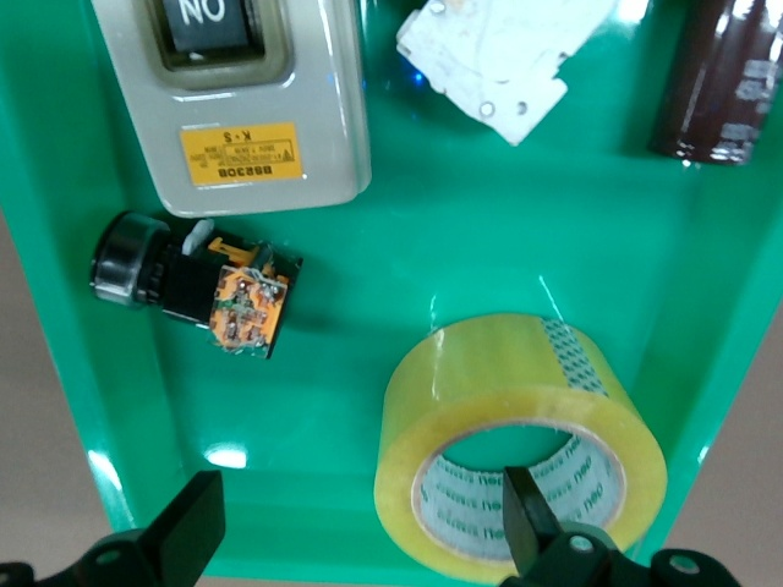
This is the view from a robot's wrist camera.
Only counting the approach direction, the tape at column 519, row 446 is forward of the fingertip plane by 7 centimetres.
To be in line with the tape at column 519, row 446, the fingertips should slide 7 centimetres right.
